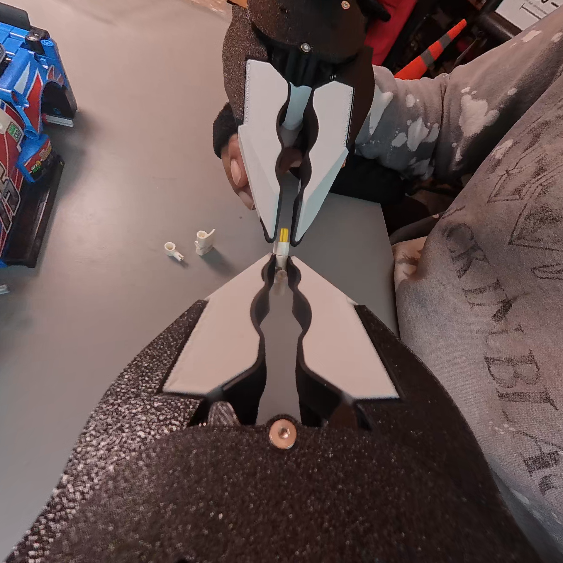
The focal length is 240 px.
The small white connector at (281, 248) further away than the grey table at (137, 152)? No
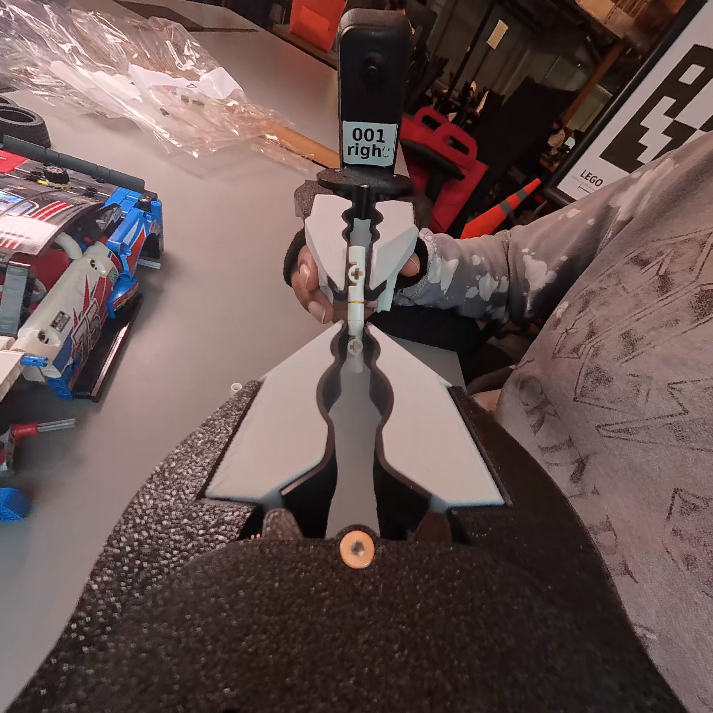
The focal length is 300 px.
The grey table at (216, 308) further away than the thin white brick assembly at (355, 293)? Yes
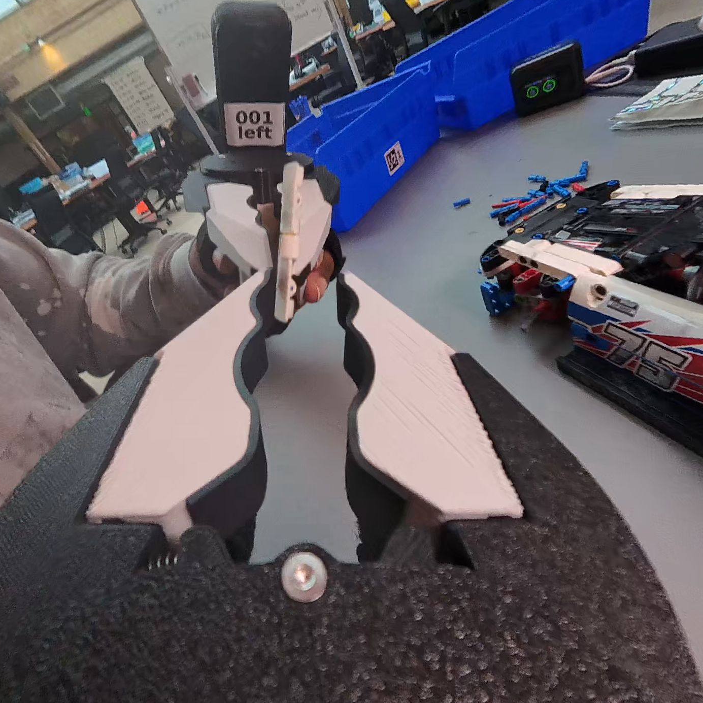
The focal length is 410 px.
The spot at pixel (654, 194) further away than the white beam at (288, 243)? Yes
